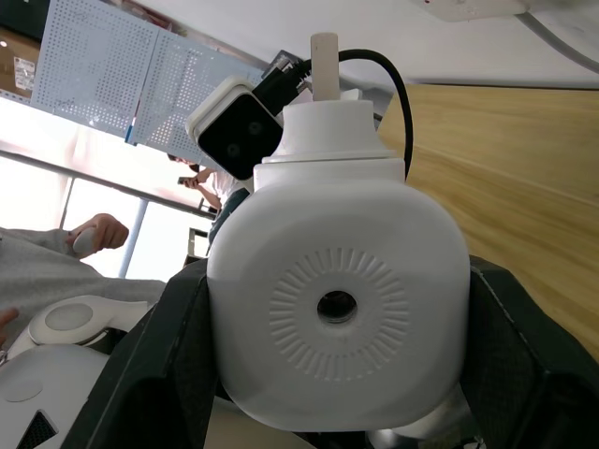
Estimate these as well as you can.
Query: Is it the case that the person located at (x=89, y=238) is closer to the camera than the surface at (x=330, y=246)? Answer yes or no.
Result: no
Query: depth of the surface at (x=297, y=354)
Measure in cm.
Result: 8.0 cm
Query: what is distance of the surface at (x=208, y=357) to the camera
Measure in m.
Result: 0.078 m
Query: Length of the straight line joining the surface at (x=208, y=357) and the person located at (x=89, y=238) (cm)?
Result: 89.9 cm
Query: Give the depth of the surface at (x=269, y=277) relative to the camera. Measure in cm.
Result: 7.6 cm
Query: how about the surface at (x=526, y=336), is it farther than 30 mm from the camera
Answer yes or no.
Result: yes
